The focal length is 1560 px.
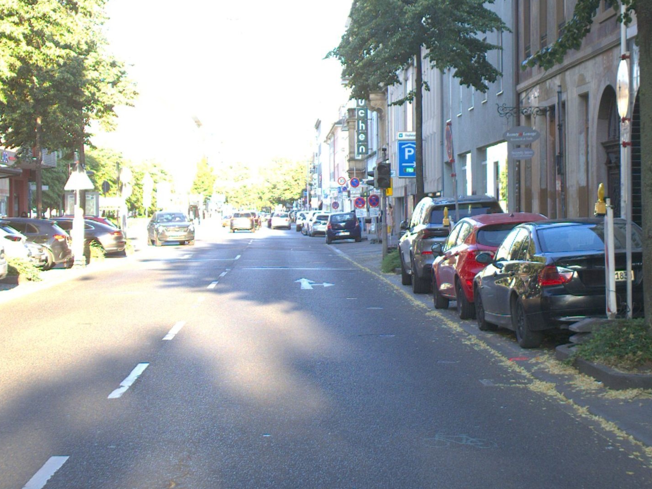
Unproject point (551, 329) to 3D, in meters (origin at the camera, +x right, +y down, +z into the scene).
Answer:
(2.46, 0.92, 17.00)

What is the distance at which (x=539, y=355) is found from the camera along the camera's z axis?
16.8 metres

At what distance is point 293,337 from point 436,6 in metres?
17.1

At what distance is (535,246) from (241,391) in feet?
19.4

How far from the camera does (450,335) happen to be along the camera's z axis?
65.2ft

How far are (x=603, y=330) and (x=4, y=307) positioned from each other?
13.5 meters

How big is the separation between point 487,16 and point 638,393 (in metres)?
24.2

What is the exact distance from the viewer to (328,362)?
1621cm

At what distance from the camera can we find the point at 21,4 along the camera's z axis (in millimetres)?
31898

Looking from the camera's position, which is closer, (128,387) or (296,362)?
(128,387)

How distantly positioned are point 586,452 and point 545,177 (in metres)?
31.9

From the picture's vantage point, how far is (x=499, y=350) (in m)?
17.9

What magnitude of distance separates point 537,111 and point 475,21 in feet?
8.52

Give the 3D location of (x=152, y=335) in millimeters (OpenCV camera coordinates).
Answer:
(-2154, 1127, 19333)

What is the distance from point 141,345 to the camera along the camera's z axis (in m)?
17.9

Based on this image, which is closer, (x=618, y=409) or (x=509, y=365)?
(x=618, y=409)

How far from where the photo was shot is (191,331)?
19994 millimetres

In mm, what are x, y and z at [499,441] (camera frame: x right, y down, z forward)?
(1190, 1337, 10705)

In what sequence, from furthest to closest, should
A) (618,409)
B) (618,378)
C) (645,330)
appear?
(645,330)
(618,378)
(618,409)

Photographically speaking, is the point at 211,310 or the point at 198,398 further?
the point at 211,310

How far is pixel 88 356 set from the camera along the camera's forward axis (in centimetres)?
1675

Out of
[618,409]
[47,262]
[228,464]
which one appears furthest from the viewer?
[47,262]

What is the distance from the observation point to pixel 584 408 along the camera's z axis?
12.7 m
